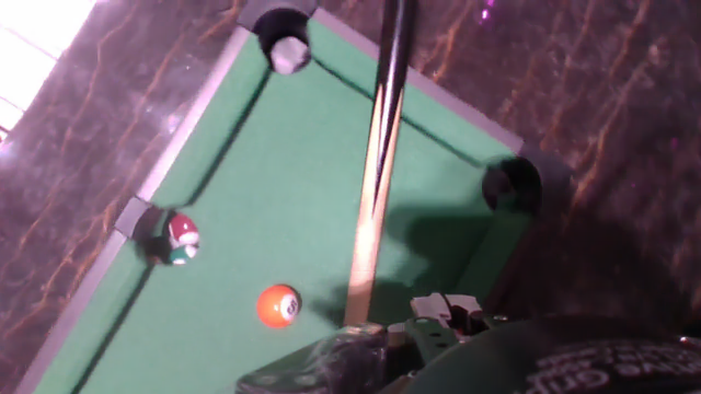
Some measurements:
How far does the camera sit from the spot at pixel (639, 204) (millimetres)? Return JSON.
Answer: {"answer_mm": 408}
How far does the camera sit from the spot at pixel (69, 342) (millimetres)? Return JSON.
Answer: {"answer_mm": 296}
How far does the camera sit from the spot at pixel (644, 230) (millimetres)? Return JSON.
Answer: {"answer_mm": 409}
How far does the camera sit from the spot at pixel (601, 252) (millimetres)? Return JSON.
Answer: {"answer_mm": 406}
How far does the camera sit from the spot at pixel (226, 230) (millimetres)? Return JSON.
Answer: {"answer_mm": 324}
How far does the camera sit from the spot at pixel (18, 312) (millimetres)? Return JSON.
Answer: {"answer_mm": 362}
